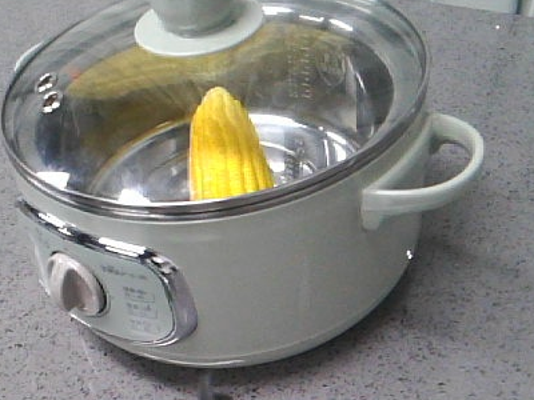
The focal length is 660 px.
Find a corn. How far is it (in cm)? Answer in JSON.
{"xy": [230, 146], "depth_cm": 40.1}
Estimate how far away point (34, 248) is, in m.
0.377
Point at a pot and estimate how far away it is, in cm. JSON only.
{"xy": [227, 248], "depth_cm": 30.8}
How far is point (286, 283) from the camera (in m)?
0.328
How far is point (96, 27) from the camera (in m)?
0.440
